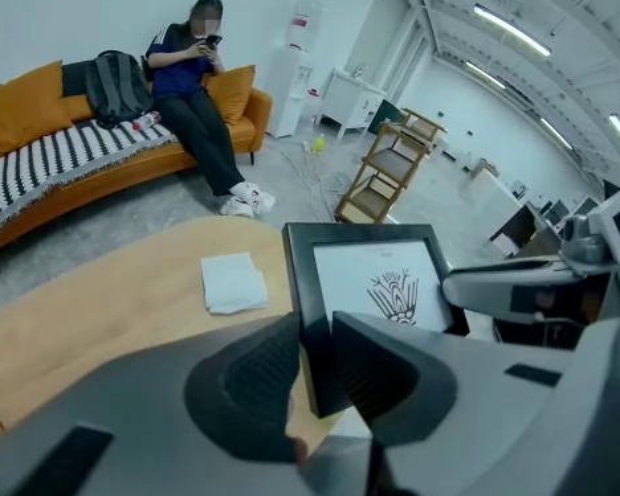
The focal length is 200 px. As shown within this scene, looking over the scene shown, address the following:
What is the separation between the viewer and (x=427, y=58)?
309.0 cm

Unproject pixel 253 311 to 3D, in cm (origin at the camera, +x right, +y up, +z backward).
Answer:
(-10.3, -11.9, -36.3)

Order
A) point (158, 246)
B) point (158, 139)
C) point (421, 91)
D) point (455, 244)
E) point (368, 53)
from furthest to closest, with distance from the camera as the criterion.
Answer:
point (421, 91)
point (368, 53)
point (455, 244)
point (158, 139)
point (158, 246)

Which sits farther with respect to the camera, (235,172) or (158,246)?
(235,172)

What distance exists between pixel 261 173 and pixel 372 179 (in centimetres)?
95.5

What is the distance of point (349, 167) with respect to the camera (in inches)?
75.74

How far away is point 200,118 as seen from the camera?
2.557 ft

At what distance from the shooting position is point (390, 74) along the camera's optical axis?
315.6cm

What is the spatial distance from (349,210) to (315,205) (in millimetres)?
239

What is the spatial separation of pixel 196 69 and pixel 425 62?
17.853 feet

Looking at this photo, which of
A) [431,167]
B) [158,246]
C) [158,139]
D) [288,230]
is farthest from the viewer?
[431,167]

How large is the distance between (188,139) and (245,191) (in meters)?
0.36

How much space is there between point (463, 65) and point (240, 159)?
19.484ft

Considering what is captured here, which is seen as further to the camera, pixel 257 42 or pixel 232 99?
pixel 257 42

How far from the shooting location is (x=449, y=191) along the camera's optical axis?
2.86 metres

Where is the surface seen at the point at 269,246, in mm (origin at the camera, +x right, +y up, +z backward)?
(-93, 2, -460)

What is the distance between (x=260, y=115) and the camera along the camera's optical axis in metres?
1.02

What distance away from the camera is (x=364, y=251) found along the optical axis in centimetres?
13.7

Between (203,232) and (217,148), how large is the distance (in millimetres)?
620

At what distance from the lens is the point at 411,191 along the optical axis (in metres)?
2.15

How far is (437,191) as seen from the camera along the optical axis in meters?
2.57

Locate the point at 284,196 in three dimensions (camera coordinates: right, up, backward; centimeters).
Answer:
(-17.3, 34.1, -128.8)
